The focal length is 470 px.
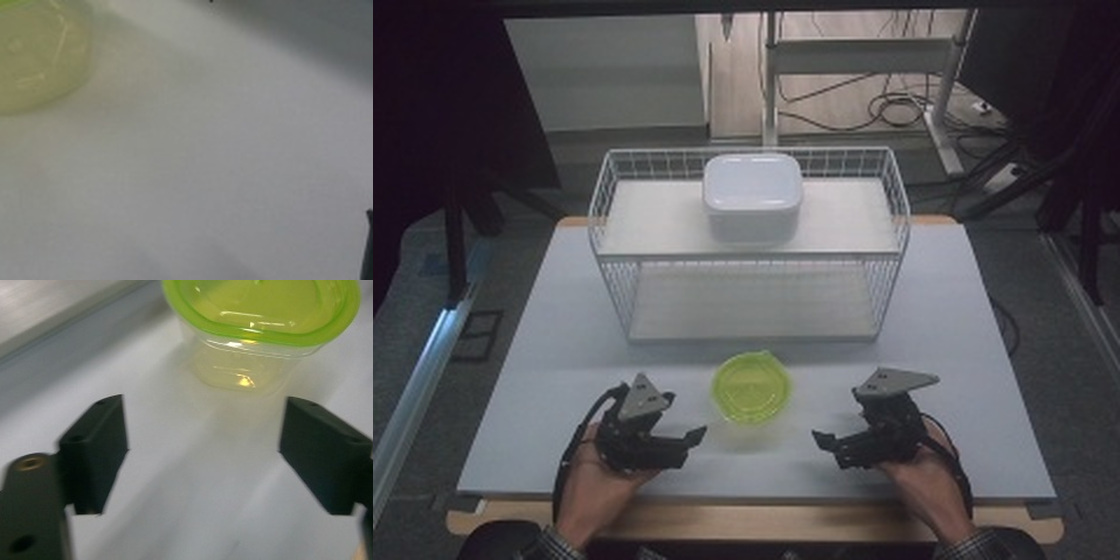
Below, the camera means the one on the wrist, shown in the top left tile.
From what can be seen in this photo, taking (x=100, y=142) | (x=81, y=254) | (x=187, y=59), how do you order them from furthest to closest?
(x=187, y=59) → (x=100, y=142) → (x=81, y=254)

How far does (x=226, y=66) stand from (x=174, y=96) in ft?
0.079

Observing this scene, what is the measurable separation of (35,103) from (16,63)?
0.024 m

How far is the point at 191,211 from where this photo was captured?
0.150 metres

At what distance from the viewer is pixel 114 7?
20.4 centimetres

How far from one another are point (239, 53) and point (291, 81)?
2.3 centimetres

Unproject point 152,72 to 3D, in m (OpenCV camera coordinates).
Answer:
(-0.013, -0.026, 0.183)

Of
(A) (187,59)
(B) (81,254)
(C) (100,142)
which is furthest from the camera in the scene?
(A) (187,59)

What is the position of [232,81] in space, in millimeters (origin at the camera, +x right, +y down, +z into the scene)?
(16, -21, 181)

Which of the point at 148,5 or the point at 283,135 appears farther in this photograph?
the point at 148,5

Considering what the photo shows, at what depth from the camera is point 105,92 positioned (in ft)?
0.580

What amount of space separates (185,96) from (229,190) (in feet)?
0.135

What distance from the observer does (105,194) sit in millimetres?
152

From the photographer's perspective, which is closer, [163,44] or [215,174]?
[215,174]

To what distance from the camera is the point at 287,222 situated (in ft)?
0.487

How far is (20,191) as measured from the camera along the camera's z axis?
15.2 centimetres

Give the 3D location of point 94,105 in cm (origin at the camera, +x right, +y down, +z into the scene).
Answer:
(-3.4, -1.3, 17.3)

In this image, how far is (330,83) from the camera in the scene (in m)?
0.180

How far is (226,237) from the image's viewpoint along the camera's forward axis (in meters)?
0.145

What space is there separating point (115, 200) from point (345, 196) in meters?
0.071

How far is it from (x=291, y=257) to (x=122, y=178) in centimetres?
5.8

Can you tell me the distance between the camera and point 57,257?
0.139 m

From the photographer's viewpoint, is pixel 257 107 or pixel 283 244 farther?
pixel 257 107
